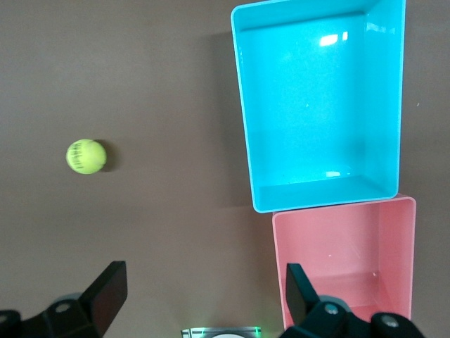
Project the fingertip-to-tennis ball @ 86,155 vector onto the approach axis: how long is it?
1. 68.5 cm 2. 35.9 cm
2
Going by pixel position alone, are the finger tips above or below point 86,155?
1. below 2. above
1
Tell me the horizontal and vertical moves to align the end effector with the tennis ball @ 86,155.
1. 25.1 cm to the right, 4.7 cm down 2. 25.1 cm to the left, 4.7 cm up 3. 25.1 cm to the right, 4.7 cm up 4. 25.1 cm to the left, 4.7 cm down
2
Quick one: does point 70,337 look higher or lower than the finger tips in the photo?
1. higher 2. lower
2
